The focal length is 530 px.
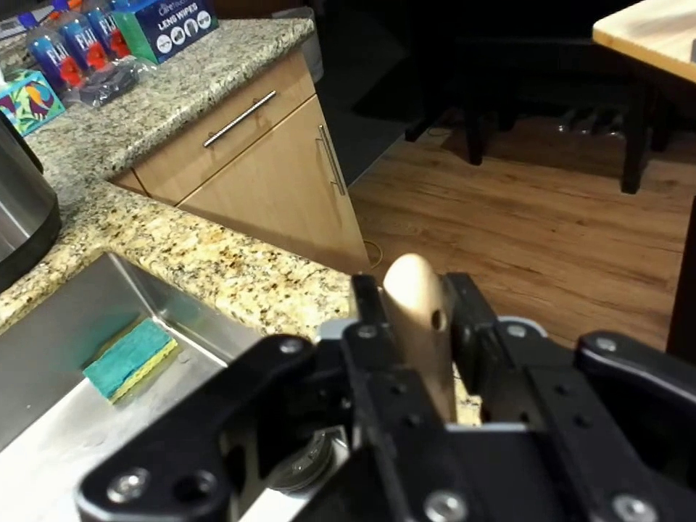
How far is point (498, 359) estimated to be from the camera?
0.124m

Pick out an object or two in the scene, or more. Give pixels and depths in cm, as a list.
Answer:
- spoon (416, 312): 15.6 cm

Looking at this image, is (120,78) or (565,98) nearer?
(120,78)

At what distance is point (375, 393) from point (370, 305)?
46 mm

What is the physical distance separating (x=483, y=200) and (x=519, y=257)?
287 millimetres

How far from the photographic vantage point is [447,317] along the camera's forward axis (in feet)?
0.517

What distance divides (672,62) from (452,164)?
1.380 metres

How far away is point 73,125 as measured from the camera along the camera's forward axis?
3.321 ft

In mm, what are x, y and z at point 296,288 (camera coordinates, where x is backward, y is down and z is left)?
(-516, 27, 50)

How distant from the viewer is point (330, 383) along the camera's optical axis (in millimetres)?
125

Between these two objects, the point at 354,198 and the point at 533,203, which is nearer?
the point at 533,203

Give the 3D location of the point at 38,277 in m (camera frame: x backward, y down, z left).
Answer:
(-0.650, 0.021, 0.390)

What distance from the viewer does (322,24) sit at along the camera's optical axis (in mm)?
3362

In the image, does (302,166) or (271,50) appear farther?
(302,166)

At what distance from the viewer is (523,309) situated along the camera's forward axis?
4.838 ft

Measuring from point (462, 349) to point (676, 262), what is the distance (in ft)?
5.074

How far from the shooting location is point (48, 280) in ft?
2.111

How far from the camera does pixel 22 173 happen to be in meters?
0.652
